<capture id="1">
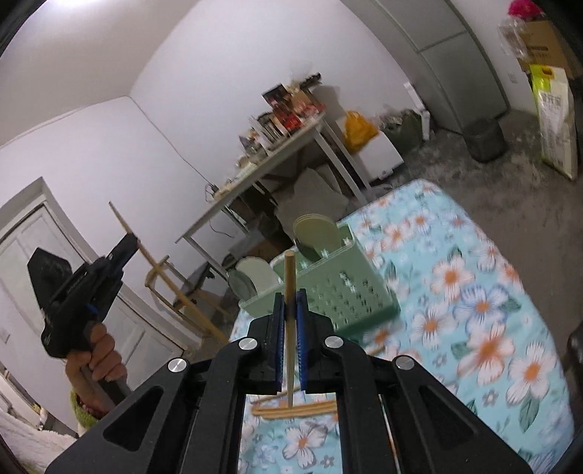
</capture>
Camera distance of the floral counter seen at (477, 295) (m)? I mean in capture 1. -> 0.20 m
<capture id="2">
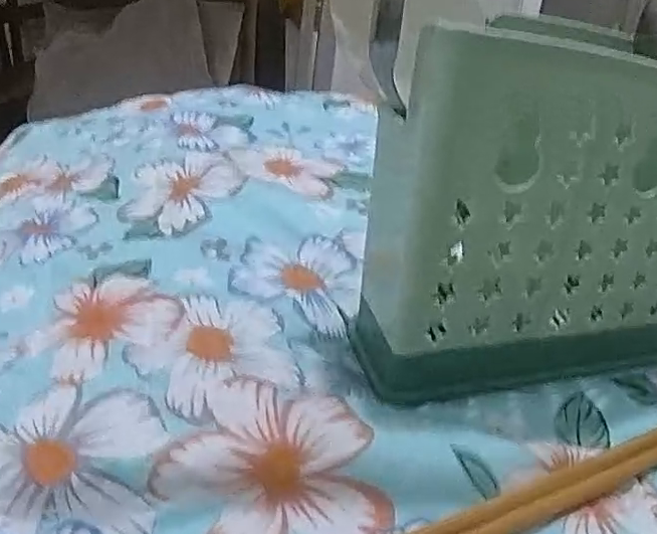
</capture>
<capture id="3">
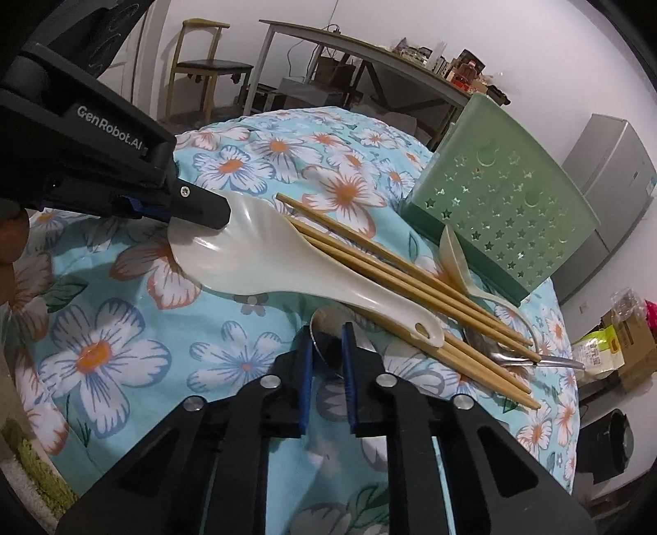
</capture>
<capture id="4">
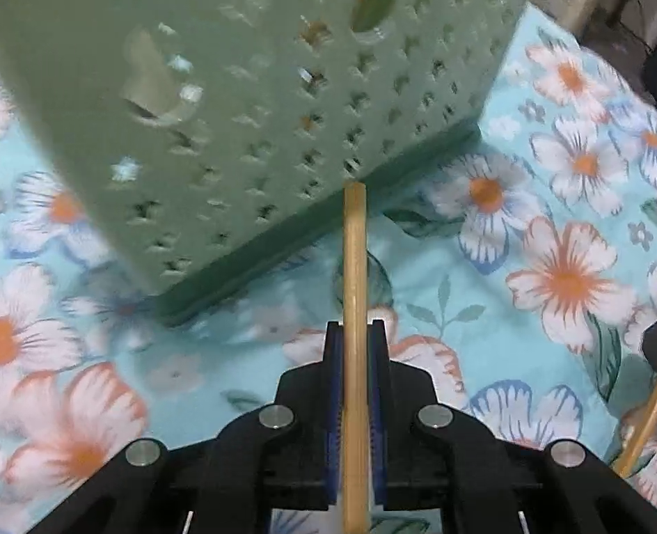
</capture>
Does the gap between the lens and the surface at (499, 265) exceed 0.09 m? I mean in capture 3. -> yes
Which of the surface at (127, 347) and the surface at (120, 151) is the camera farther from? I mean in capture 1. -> the surface at (120, 151)
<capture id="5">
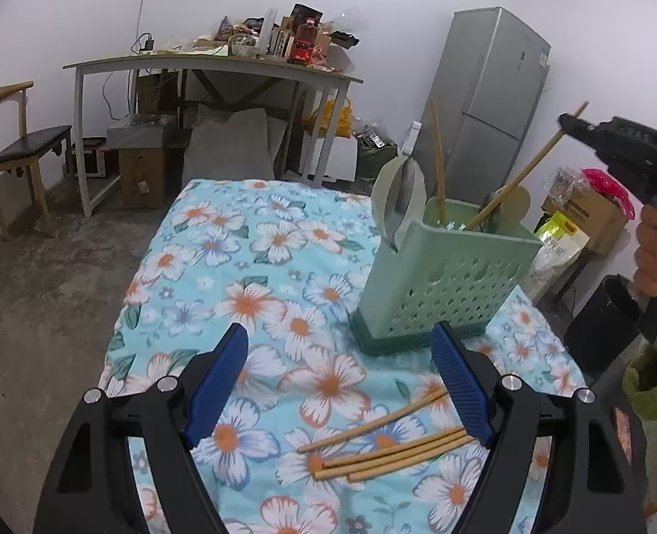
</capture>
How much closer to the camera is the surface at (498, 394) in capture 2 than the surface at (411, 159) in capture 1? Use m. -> 1.43 m
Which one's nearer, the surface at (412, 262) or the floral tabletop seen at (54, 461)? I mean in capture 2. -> the floral tabletop seen at (54, 461)
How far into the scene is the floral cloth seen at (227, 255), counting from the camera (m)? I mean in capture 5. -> 0.31 m
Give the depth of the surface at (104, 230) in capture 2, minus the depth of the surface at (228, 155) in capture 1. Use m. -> -2.13 m
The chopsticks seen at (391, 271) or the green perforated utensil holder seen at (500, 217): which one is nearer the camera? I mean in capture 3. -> the chopsticks
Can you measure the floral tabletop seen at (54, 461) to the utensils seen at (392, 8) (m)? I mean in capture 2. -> 0.18 m
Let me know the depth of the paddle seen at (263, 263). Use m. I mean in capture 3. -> 0.13 m
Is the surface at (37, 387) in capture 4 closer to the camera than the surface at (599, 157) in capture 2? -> yes
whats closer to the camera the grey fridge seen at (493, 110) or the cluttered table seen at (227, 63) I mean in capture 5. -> the cluttered table
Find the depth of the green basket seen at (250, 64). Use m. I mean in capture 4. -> 0.09 m
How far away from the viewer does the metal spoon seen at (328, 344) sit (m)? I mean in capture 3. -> 0.11 m
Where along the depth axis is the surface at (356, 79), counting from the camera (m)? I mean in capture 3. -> 1.72 m
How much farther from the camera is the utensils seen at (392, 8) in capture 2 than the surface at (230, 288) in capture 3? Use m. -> 0.07 m
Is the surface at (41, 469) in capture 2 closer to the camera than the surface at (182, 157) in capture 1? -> yes
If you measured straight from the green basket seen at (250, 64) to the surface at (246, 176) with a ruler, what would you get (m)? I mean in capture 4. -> 0.04 m
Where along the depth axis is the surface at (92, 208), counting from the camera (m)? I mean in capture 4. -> 0.10 m
